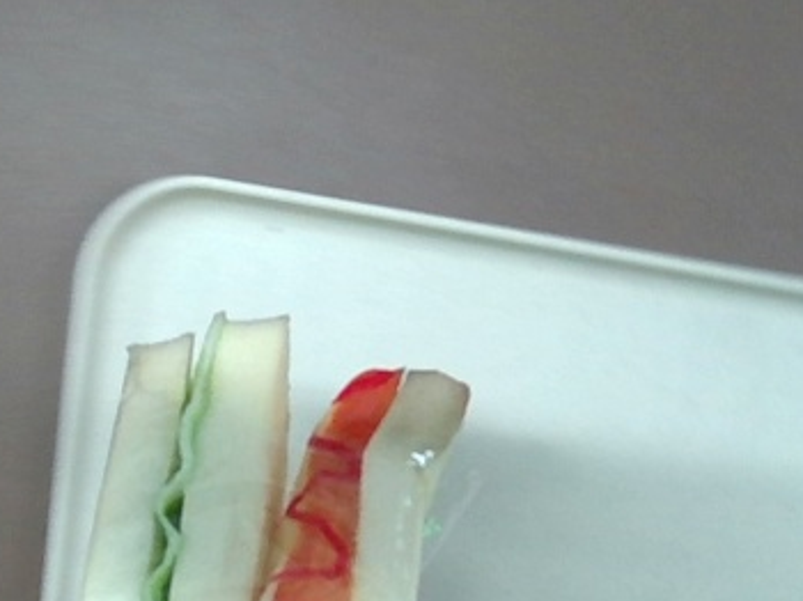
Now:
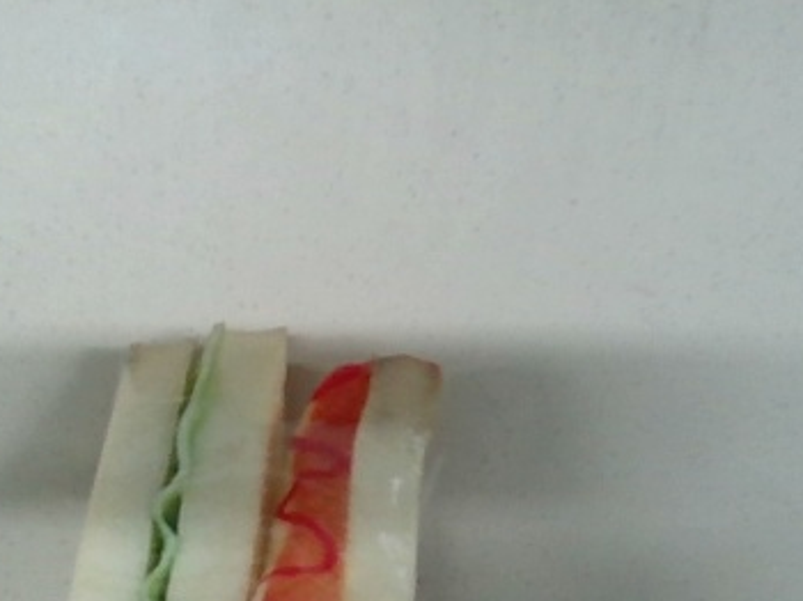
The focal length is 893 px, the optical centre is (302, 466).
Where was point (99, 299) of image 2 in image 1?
[482, 462]
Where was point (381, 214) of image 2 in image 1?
[647, 439]
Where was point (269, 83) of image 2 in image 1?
[599, 362]
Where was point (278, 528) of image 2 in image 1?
moved
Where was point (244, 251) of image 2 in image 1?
[567, 448]
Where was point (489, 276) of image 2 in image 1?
[703, 482]
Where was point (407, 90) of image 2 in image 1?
[674, 375]
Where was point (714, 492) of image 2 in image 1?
out of view
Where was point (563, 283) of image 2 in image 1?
[746, 492]
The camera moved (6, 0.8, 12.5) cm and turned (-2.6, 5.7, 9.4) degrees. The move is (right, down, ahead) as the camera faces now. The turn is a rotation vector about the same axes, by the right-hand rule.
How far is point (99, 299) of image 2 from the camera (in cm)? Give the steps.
Match in image 1: (482, 462)
Lens distortion: small
With the camera's turn undone = (482, 462) rotated by (2.6, -5.7, -9.4) degrees = (385, 400)
Parallax in x = 385 − 99 = 286 px
Pixels from centre = 385 − 302 = 83 px
Depth = (focal length × move right − pixels from centre × move ahead) / parallax = (893 × 6 − 83 × 12.5) / 286 = (5358 − 1037.5) / 286 = 4320.5 / 286 = 15.1 cm
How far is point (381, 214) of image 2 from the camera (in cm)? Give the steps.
Match in image 1: (647, 439)
Lens distortion: small
With the camera's turn undone = (647, 439) rotated by (2.6, -5.7, -9.4) degrees = (538, 353)
Parallax in x = 538 − 381 = 157 px
Pixels from centre = 538 − 302 = 236 px
Depth = (focal length × move right − pixels from centre × move ahead) / parallax = (893 × 6 − 236 × 12.5) / 157 = (5358 − 2950) / 157 = 2408 / 157 = 15.3 cm
